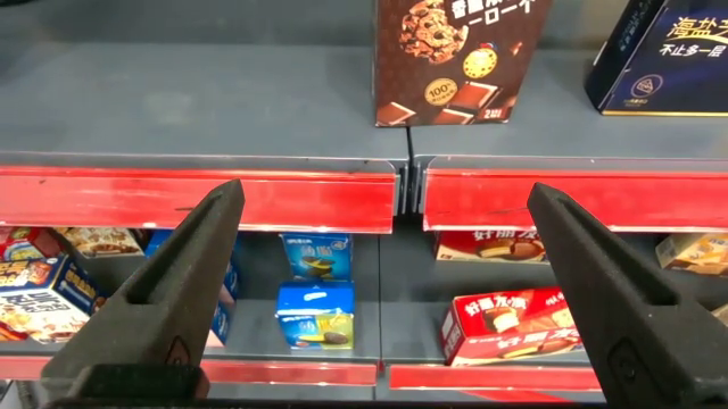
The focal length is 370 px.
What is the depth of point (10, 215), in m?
0.25
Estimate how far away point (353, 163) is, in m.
0.24
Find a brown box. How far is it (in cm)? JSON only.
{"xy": [456, 44], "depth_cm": 21.8}
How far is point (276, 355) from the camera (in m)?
0.57
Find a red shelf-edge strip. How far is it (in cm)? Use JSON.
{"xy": [54, 197], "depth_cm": 24.3}
